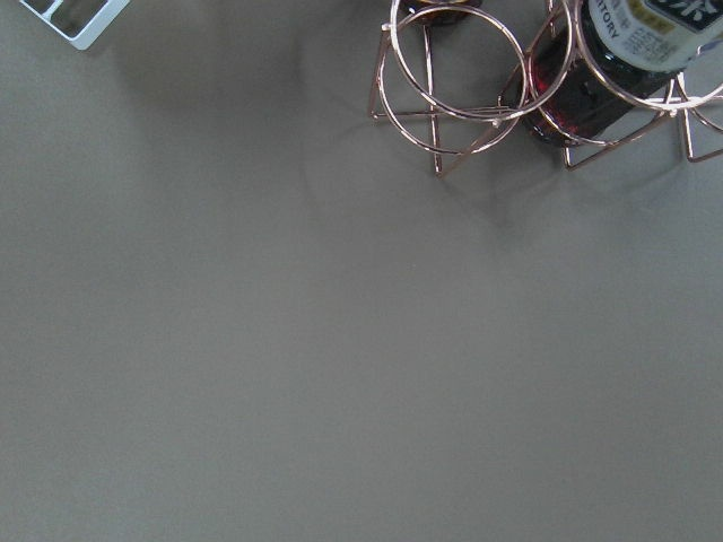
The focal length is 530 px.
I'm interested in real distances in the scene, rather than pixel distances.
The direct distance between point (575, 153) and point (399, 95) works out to 0.128 metres.
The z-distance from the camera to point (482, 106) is 0.359 metres.
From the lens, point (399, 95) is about 0.356 metres away.
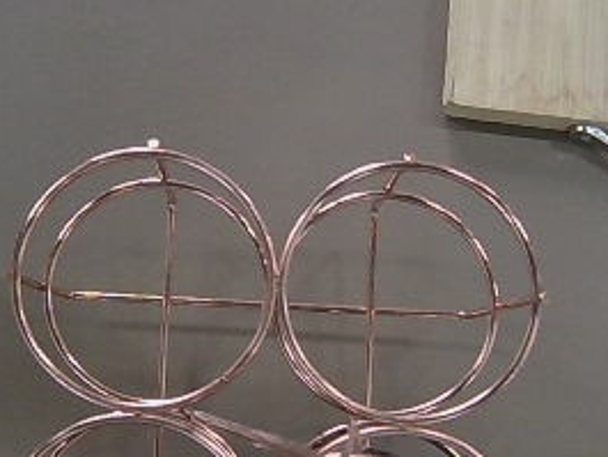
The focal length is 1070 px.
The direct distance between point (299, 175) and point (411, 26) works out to 0.095 metres.
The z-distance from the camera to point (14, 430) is 0.459 metres.
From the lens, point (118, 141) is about 0.498 metres away.
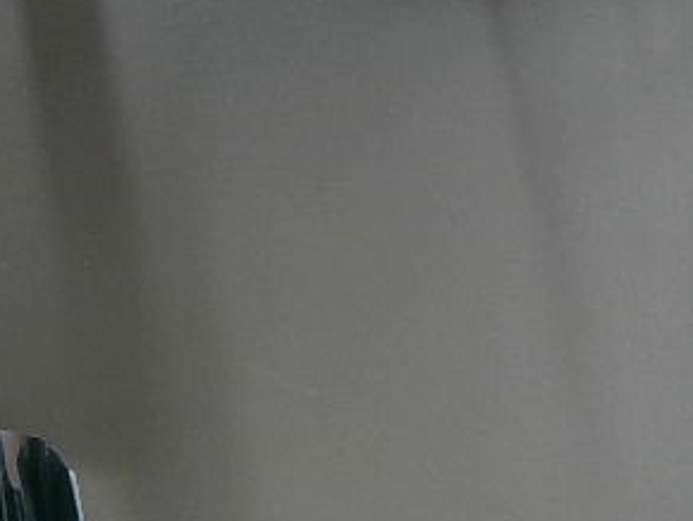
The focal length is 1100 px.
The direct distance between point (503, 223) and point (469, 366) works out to 0.048 metres.
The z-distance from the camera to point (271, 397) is 0.352 metres.
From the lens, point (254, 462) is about 0.349 metres away.
